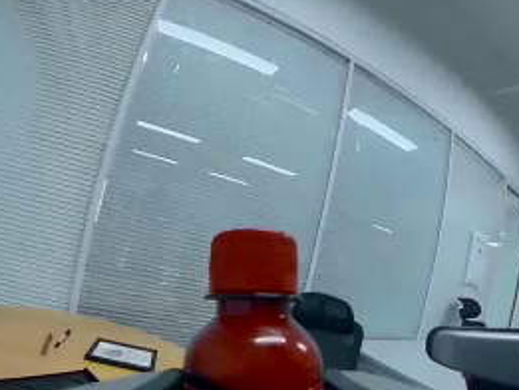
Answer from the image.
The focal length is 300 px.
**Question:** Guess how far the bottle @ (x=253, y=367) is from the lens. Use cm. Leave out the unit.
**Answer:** 7.5

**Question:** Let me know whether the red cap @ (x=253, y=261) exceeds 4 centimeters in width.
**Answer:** nope

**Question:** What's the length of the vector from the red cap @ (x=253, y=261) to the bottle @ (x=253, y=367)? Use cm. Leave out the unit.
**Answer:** 2.9

